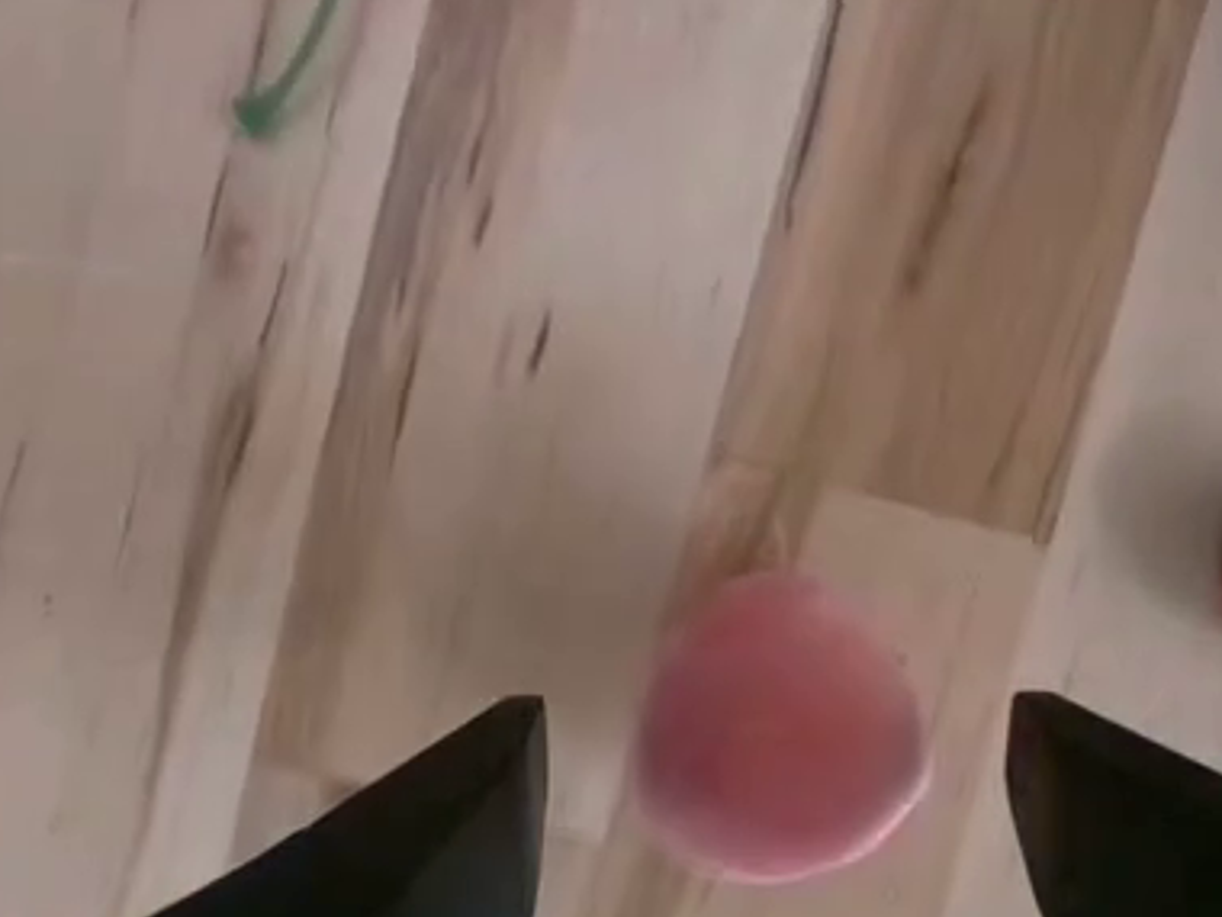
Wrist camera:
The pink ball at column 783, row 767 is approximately 3.4cm in width.
